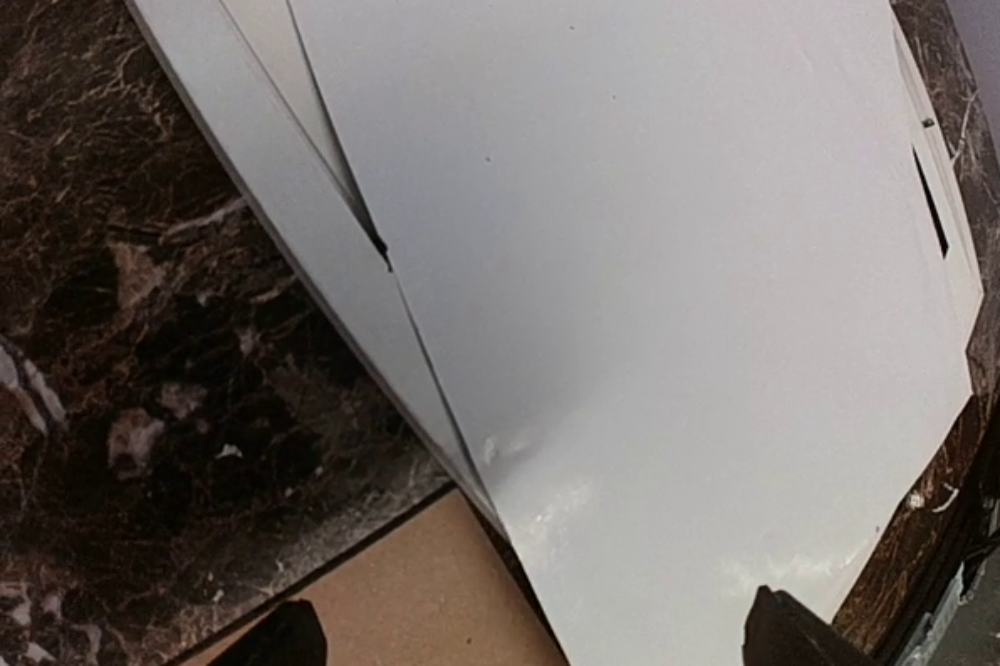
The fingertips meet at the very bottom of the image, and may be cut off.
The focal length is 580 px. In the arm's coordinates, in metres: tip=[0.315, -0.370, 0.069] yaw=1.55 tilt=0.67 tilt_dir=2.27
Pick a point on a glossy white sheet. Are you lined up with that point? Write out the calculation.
Glossy white sheet: at (625, 138)
Going straight down, the gripper lands at: (431, 548)
Gap right in the image ≈ 0.063 m
Gap up in the image ≈ 0.111 m
Image right, in the arm's axes = (cos(yaw), sin(yaw)) = (cos(1.55), sin(1.55)) = (0.021, 1.000)
Image up, in the arm's axes = (-sin(yaw), cos(yaw)) = (-1.000, 0.021)
Move = gap right * image right + gap up * image up = 0.063 * (0.021, 1.000) + 0.111 * (-1.000, 0.021) = (-0.110, 0.065) m
New position = tip + move = (0.315, -0.370) + (-0.110, 0.065) = (0.205, -0.305) m
Distance to move = sqrt((-0.110)^2 + 0.065^2) = 0.128 m
Lined up (within 0.02 m)? 0.128 >= 0.02, so no
